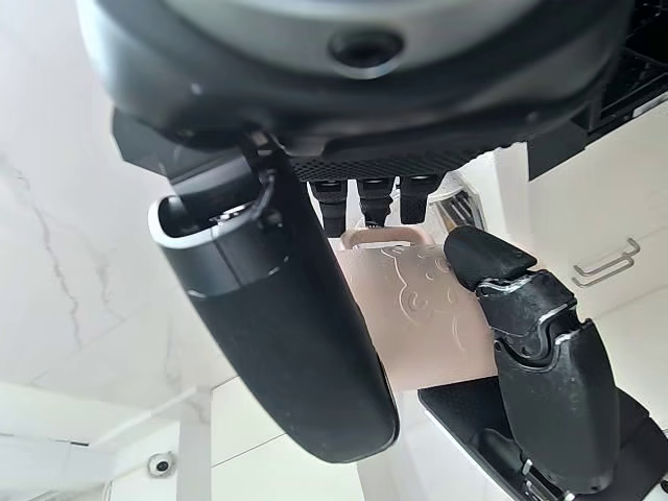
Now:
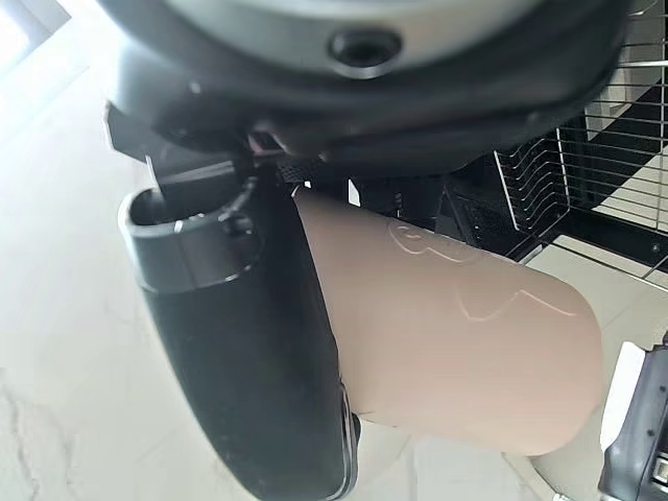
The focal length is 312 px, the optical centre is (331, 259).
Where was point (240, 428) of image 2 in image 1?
moved
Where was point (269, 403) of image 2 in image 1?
moved
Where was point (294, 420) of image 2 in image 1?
moved
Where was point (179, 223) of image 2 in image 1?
moved
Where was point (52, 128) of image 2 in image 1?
out of view
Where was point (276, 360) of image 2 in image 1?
moved
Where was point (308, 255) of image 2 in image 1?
moved
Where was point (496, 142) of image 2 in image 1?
on the gripper
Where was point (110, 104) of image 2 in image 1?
on the gripper
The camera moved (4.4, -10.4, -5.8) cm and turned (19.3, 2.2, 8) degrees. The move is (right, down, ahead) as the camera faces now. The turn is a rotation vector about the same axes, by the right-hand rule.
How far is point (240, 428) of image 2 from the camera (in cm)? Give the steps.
Same point in image 1: it moved, so can't triangulate
Depth by eye ≈ 7.2 cm
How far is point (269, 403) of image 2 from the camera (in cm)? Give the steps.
Same point in image 1: it moved, so can't triangulate
Depth by eye ≈ 7.0 cm
